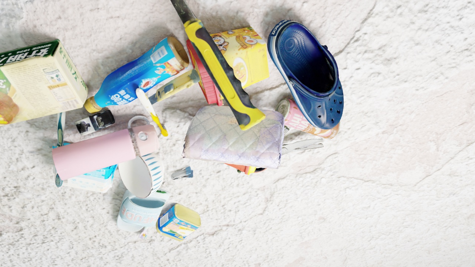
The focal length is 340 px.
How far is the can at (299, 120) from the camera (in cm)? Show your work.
Opposite edges: (276, 106), (335, 136)
Actual size parallel to the image plane: about 14.7 cm
Size in pixels = sqrt((335 - 276)^2 + (136 - 106)^2) = 66 px
Distance from the camera = focal length * actual size / size in pixels = 340 * 14.7 / 66 = 75.7 cm
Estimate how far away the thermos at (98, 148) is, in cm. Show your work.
Opposite edges: (54, 166), (157, 135)
Actual size parallel to the image plane: about 21.9 cm
Size in pixels = sqrt((157 - 54)^2 + (166 - 135)^2) = 108 px
Distance from the camera = focal length * actual size / size in pixels = 340 * 21.9 / 108 = 68.9 cm
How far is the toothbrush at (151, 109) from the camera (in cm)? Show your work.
Opposite edges: (137, 88), (167, 135)
Actual size parallel to the image plane: about 11.3 cm
Size in pixels = sqrt((167 - 137)^2 + (135 - 88)^2) = 56 px
Distance from the camera = focal length * actual size / size in pixels = 340 * 11.3 / 56 = 68.6 cm
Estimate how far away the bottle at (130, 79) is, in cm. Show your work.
Opposite edges: (86, 109), (183, 47)
Actual size parallel to the image plane: about 21.5 cm
Size in pixels = sqrt((183 - 86)^2 + (109 - 47)^2) = 115 px
Distance from the camera = focal length * actual size / size in pixels = 340 * 21.5 / 115 = 63.6 cm
